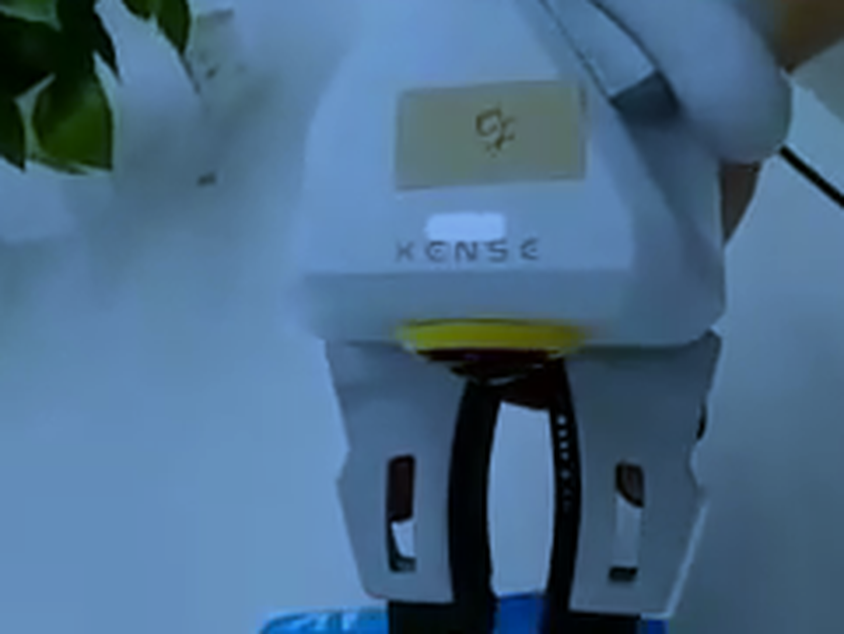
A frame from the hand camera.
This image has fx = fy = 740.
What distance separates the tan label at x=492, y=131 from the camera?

It's about 95 millimetres away.

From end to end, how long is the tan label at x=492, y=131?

It's 25 millimetres long.

